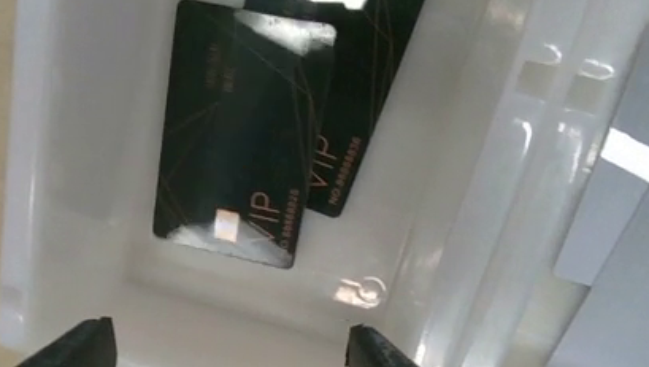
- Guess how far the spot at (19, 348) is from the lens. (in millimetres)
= 186
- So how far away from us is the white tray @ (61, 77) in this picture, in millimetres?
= 166
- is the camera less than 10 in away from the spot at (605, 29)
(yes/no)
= yes
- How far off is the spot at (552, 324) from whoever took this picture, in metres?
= 0.242
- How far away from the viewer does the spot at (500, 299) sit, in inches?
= 6.3
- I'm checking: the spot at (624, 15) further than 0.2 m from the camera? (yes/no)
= no
